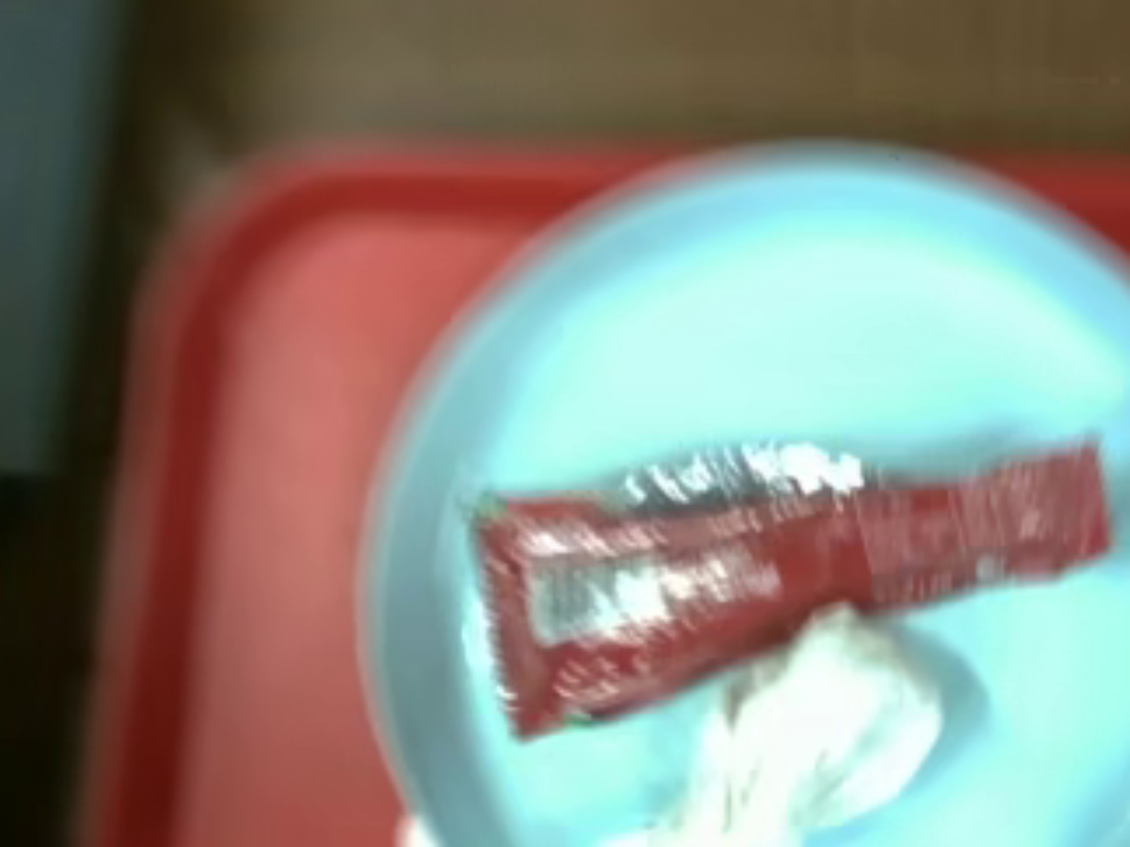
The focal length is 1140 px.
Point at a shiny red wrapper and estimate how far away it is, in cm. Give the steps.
Pixel: (641, 596)
Edges: (493, 623), (1110, 520)
Span in pixels = √((1110 - 493)² + (623 - 520)²) = 626 px
True span ≈ 13.2 cm
Distance from the camera = focal length × true span / span in pixels = 1140 × 13.2 / 626 = 24.0 cm
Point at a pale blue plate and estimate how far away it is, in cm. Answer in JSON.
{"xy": [834, 295], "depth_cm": 23.7}
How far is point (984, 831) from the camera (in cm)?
23.4
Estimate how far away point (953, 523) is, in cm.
22.1
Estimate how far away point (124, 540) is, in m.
0.279
